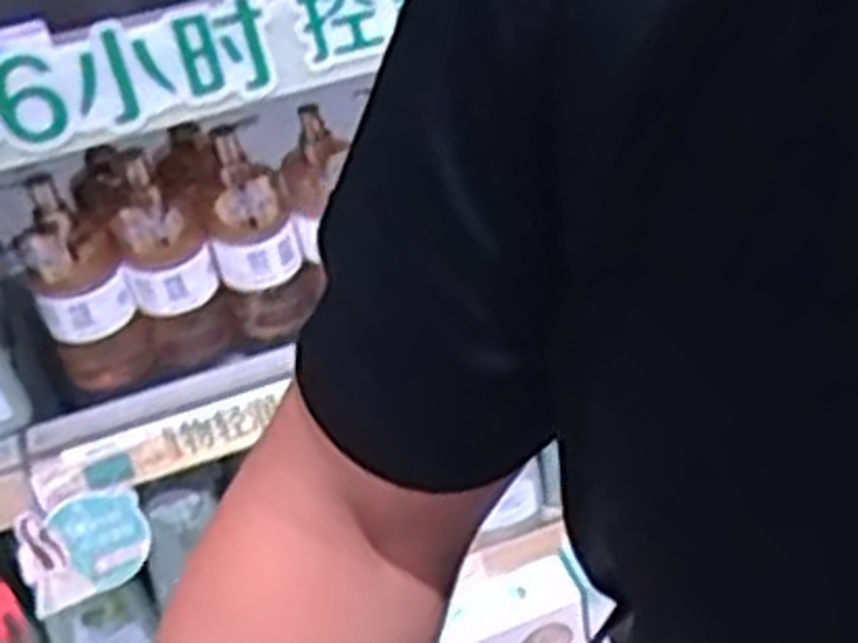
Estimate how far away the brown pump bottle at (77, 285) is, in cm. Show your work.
Opposite edges: (35, 175), (122, 391)
Actual size ≈ 19.7 cm
Size in the image = sqrt((122 - 35)^2 + (391 - 175)^2) = 233 px
Focal length ≈ 1260 px
Distance = focal length * actual size / size in the image = 1260 * 19.7 / 233 = 106.5 cm
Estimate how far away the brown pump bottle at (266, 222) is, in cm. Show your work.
Opposite edges: (220, 126), (293, 336)
Actual size ≈ 19.6 cm
Size in the image = sqrt((293 - 220)^2 + (336 - 126)^2) = 222 px
Distance = focal length * actual size / size in the image = 1260 * 19.6 / 222 = 111.2 cm
